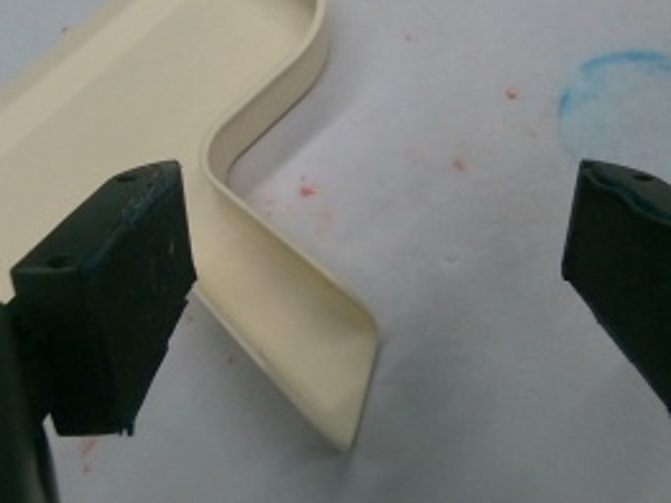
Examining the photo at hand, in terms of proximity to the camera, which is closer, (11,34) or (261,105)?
(261,105)

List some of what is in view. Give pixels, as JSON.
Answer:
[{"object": "cream plastic dustpan", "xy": [123, 162]}]

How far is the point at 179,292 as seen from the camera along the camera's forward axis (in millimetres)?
105

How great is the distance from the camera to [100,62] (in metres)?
0.208

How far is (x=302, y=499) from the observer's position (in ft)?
0.436

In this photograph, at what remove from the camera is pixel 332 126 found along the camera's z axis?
0.175 metres

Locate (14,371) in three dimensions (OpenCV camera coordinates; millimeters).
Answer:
(-37, 14, 65)

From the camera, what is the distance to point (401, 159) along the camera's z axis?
0.542 feet

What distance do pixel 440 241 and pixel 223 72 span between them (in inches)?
3.90

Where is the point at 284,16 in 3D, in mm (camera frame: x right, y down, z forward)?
(-18, -83, 193)

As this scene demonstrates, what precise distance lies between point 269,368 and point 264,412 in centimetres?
1.1

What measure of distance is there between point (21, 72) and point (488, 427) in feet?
0.691

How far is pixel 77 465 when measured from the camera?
147 millimetres

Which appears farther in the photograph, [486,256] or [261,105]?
[261,105]

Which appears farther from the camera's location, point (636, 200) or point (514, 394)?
point (514, 394)

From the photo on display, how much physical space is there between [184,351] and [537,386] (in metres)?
0.092

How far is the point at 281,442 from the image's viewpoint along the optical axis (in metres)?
0.139

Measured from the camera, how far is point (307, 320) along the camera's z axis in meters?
0.150
